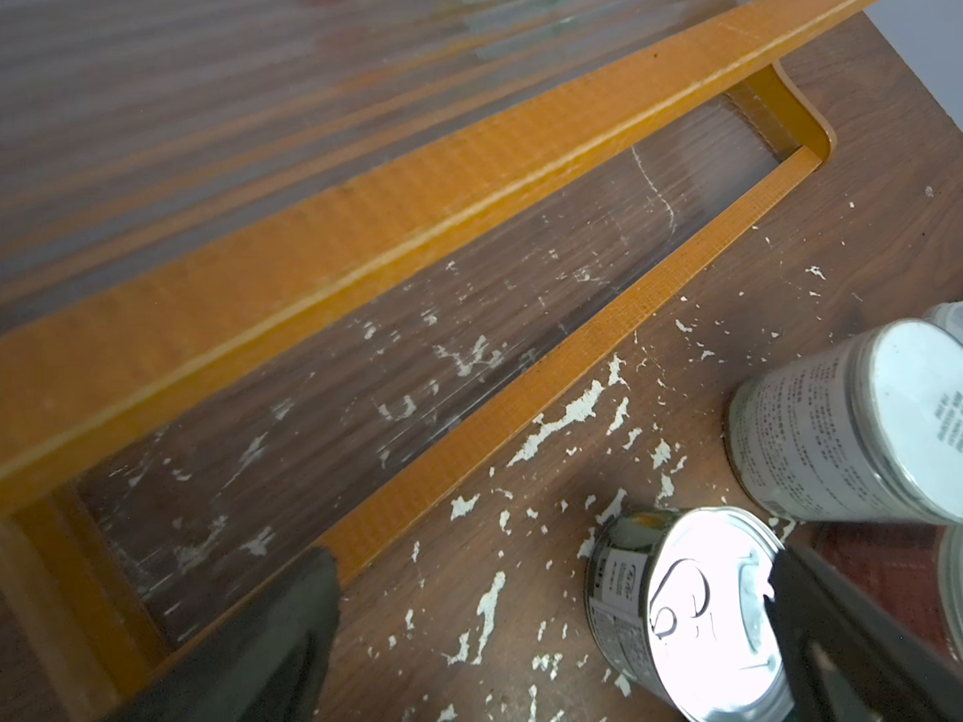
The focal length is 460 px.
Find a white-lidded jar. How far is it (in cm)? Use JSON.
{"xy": [868, 432], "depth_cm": 19.3}
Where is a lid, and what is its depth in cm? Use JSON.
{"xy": [927, 407], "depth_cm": 19.8}
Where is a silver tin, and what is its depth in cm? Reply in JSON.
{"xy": [675, 586], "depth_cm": 17.6}
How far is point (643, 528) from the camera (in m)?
0.201
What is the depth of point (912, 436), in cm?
19.0
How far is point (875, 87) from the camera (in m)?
0.475
